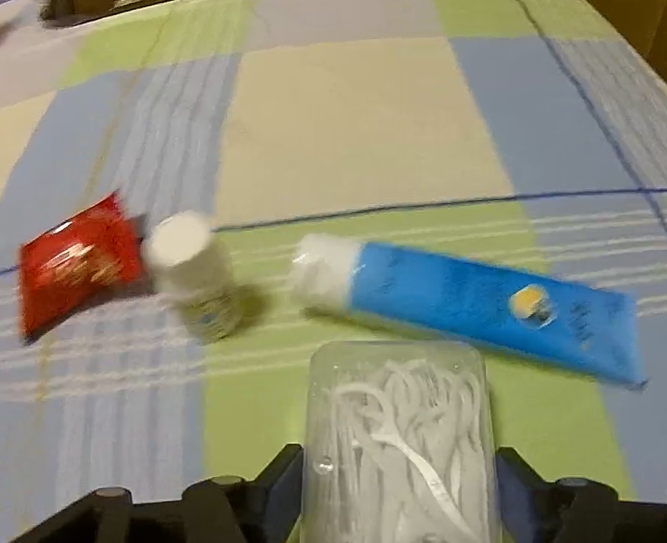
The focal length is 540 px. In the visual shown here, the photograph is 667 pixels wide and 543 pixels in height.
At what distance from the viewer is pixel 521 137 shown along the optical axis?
0.278m

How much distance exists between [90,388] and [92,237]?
2.51 inches

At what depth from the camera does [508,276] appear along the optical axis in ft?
0.646

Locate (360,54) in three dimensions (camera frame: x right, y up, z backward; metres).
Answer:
(0.014, 0.145, -0.338)

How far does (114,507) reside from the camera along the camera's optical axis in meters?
0.083

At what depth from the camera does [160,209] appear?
256mm

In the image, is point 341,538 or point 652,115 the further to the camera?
point 652,115

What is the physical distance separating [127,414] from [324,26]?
0.989 feet

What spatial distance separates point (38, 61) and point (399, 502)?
1.470 ft

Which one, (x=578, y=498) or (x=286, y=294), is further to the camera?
(x=286, y=294)

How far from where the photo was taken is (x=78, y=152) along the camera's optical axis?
0.964 feet

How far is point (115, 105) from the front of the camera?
1.054 feet

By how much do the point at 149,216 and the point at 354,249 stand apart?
11.7 centimetres

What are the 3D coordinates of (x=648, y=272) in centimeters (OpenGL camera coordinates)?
(14.3, 0.3, -21.5)

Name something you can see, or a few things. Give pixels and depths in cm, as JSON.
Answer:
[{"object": "blue tube", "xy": [486, 315], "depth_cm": 18.5}, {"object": "white bottle", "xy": [195, 280], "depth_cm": 18.1}, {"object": "red packet", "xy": [74, 272], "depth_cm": 21.0}]

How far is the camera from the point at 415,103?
0.979 ft

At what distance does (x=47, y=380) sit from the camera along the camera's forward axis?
19.9 centimetres

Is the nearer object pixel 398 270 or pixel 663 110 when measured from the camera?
pixel 398 270
